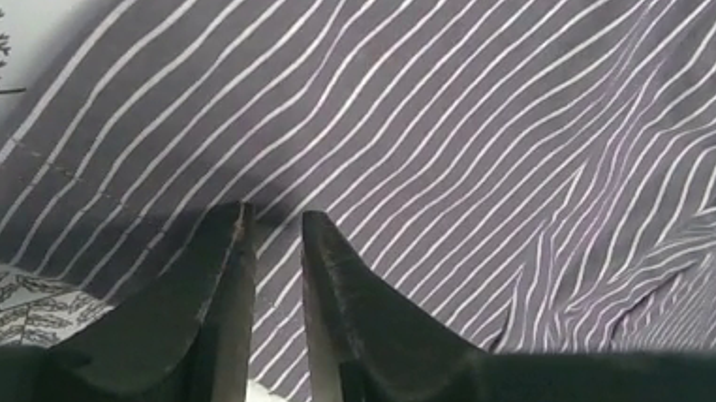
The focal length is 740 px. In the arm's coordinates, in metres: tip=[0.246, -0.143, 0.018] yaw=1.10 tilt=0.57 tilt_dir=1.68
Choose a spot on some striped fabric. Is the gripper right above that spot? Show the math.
Striped fabric: pixel (542, 15)
Where the gripper would land: (268, 217)
Gap right in the picture ~ 0.064 m
Gap up in the picture ~ 0.033 m
Picture right, in the arm's axes = (cos(yaw), sin(yaw)) = (cos(1.10), sin(1.10)) = (0.454, 0.891)
Picture up, in the arm's axes = (-sin(yaw), cos(yaw)) = (-0.891, 0.454)
Move = gap right * picture right + gap up * picture up = 0.064 * (0.454, 0.891) + 0.033 * (-0.891, 0.454) = (0.000, 0.072) m
New position = tip + move = (0.246, -0.143) + (0.000, 0.072) = (0.246, -0.071) m
Distance to move = sqrt(0.000**2 + 0.072**2) = 0.072 m
Lined up (within 0.02 m)? 0.072 >= 0.02, so no
